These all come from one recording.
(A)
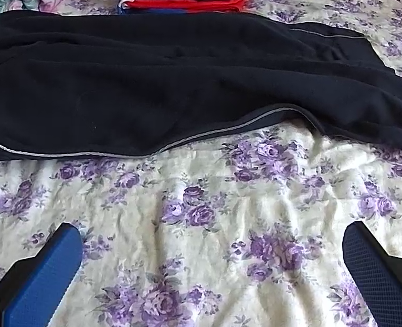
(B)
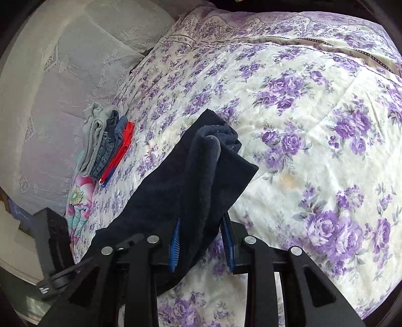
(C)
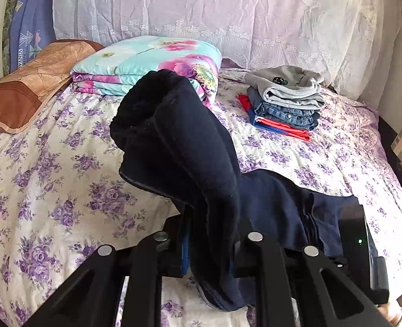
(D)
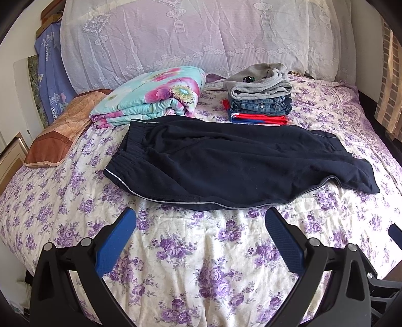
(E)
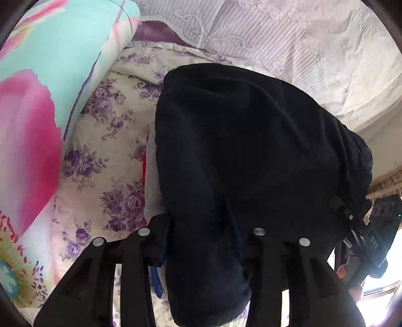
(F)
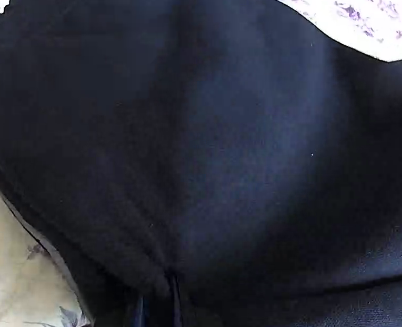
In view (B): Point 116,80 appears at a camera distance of 567 mm.
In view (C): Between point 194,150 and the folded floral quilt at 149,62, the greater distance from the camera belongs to the folded floral quilt at 149,62.
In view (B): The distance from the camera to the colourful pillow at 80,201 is 492 mm.
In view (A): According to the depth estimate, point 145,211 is 251 mm from the camera.
